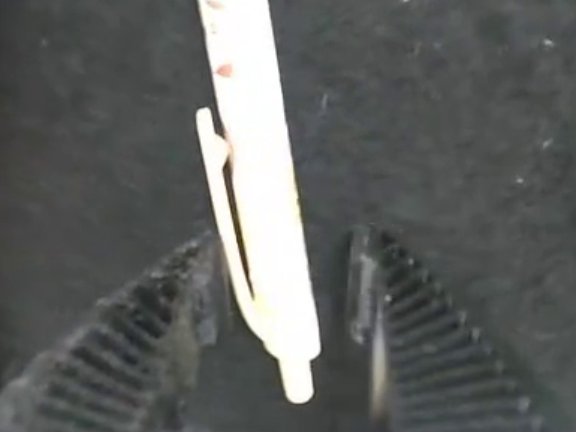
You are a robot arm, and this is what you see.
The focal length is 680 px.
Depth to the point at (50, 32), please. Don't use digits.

Thirteen centimetres

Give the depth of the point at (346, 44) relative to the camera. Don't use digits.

Thirteen centimetres

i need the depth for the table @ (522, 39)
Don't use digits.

Thirteen centimetres

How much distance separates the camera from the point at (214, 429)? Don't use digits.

Sixteen centimetres

